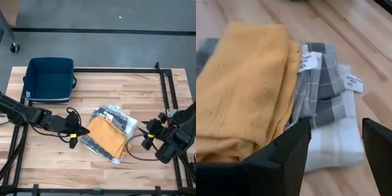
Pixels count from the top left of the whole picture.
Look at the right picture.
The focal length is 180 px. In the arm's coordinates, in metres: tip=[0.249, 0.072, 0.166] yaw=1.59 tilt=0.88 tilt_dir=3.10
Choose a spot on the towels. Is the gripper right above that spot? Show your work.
Towels: at (234, 86)
Where the gripper would land: (319, 168)
Gap right in the image ≈ -0.121 m
Gap up in the image ≈ 0.096 m
Image right, in the arm's axes = (cos(yaw), sin(yaw)) = (cos(1.59), sin(1.59)) = (-0.019, 1.000)
Image up, in the arm's axes = (-sin(yaw), cos(yaw)) = (-1.000, -0.019)
Move = gap right × image right + gap up × image up = -0.121 × (-0.019, 1.000) + 0.096 × (-1.000, -0.019) = (-0.094, -0.123) m
Goal = tip + move = (0.249, 0.072) + (-0.094, -0.123) = (0.155, -0.051) m
Distance to move = √((-0.094)² + (-0.123)²) = 0.155 m
Lined up (within 0.02 m)? 0.155 ≥ 0.02, so no
